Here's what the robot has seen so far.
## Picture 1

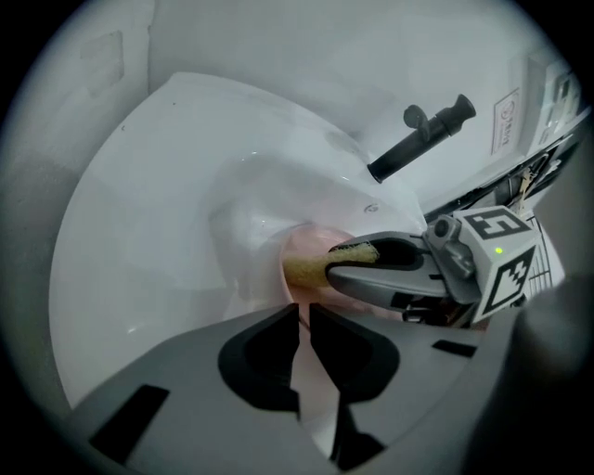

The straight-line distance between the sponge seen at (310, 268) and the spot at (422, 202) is 26 in.
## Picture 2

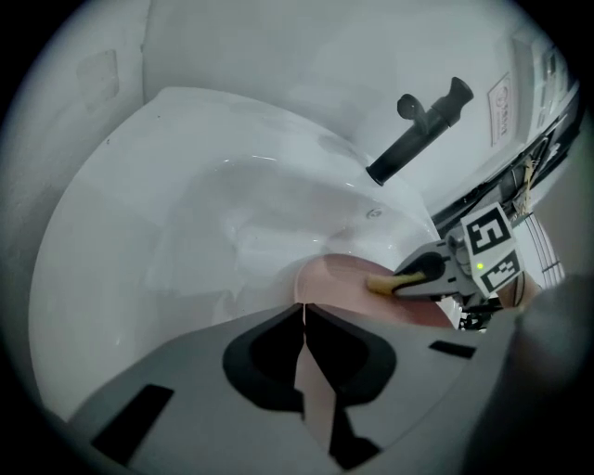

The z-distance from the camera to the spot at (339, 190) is 7 in.
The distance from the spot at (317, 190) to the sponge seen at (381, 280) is 7 in.
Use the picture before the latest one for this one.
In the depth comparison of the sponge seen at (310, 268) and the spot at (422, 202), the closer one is the sponge seen at (310, 268).
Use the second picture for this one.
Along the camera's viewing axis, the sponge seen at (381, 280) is 8 in out.
